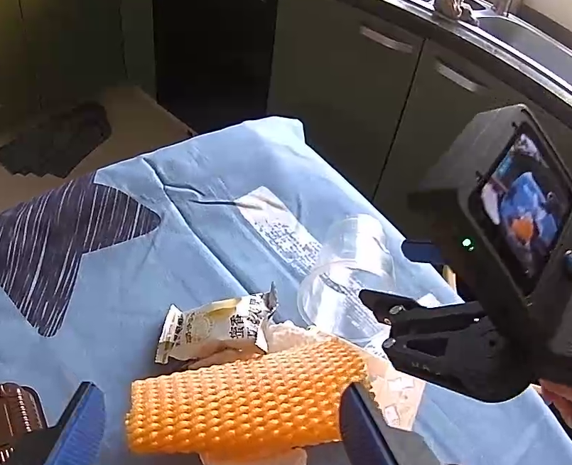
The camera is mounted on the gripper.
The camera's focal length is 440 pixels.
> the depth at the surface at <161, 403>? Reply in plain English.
The surface at <161, 403> has a depth from the camera of 21.0 cm.
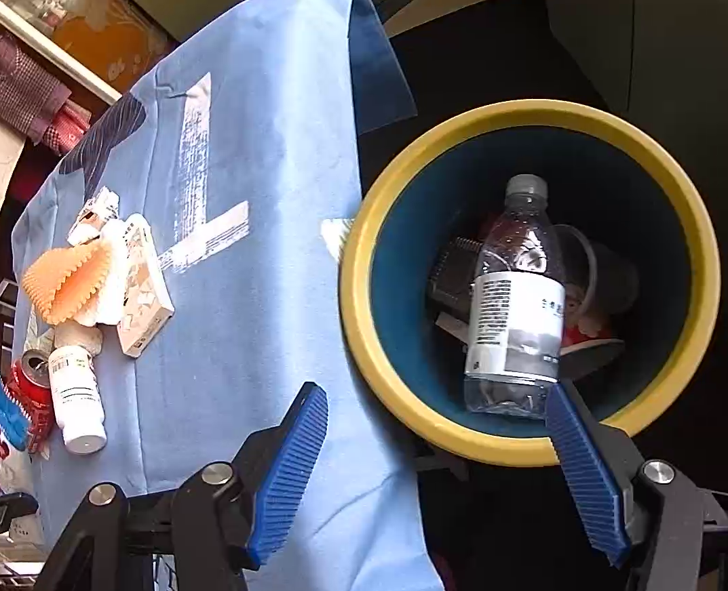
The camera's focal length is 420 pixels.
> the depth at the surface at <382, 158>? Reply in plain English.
The surface at <382, 158> has a depth from the camera of 108.7 cm.
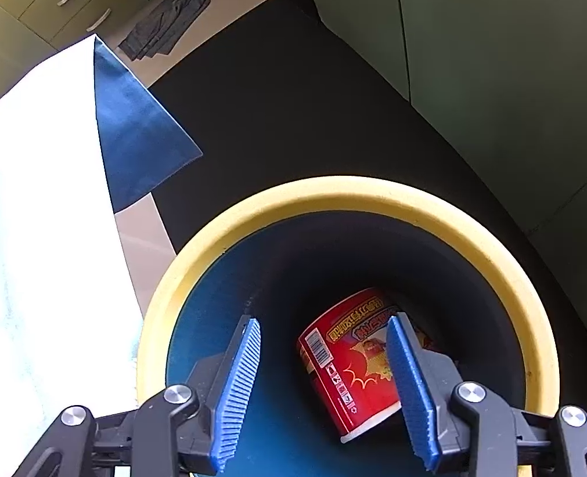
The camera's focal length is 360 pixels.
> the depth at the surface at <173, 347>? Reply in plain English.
The surface at <173, 347> has a depth from the camera of 20.5 cm.
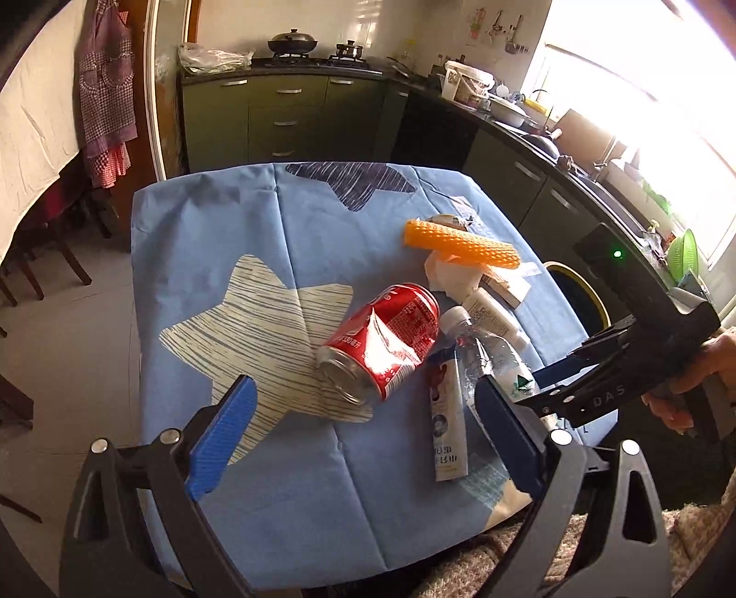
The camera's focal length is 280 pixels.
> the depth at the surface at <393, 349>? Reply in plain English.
The surface at <393, 349> has a depth from the camera of 21.7 cm.
